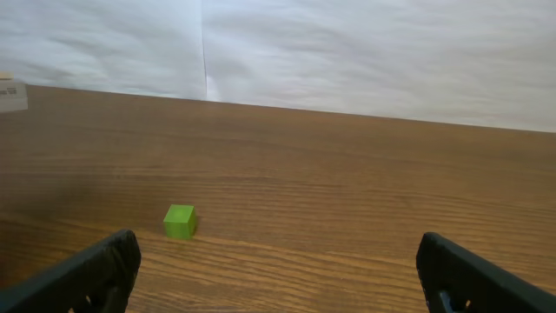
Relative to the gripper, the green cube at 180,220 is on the left.
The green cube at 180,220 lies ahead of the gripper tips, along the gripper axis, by 0.165 m.
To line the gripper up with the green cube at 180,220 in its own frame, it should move 0.108 m left and 0.130 m down.
